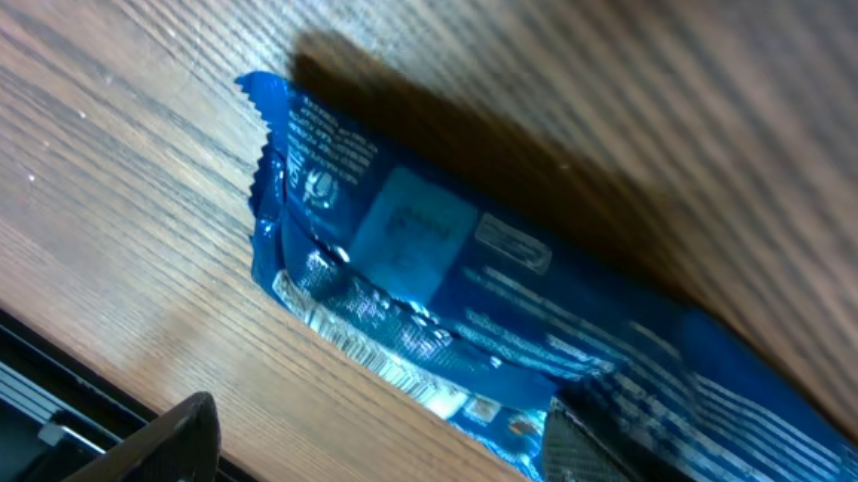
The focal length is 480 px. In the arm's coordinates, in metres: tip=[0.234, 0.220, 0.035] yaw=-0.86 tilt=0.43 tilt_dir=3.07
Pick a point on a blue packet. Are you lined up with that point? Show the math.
Blue packet: pixel (472, 305)
Where the gripper would land: (399, 356)
Gap right in the image ~ 0.013 m
Gap up in the image ~ 0.015 m
Image right, in the arm's axes = (cos(yaw), sin(yaw)) = (cos(-0.86), sin(-0.86)) = (0.652, -0.758)
Image up, in the arm's axes = (-sin(yaw), cos(yaw)) = (0.758, 0.652)
Move = gap right * image right + gap up * image up = 0.013 * (0.652, -0.758) + 0.015 * (0.758, 0.652) = (0.020, 0.000) m
Goal = tip + move = (0.234, 0.220) + (0.020, 0.000) = (0.254, 0.220) m
Distance to move = sqrt(0.020**2 + 0.000**2) = 0.02000 m
Lined up (within 0.02 m)? 0.02000 >= 0.02, so no
